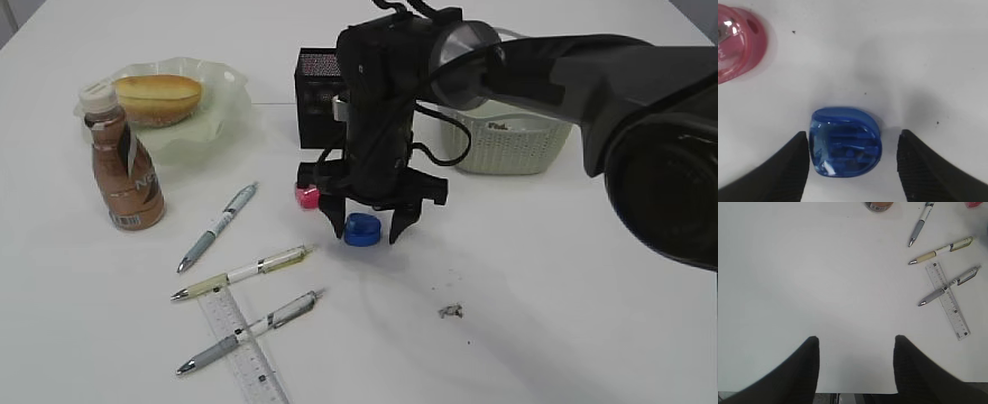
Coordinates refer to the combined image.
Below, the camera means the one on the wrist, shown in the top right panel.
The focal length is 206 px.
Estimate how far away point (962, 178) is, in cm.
7.1
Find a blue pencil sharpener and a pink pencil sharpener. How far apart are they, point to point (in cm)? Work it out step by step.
Blue pencil sharpener: at (844, 142), depth ~ 11.2 cm
Pink pencil sharpener: at (737, 44), depth ~ 10.4 cm
Offset in the image plane ~ 7.4 cm
Depth offset = 11.2 - 10.4 = 0.8 cm
Straight-line distance = sqrt(offset in the image plane**2 + depth offset**2) = sqrt(7.4**2 + 0.8**2) = 7.4 cm
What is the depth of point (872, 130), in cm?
11.2
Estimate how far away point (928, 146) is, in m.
0.125
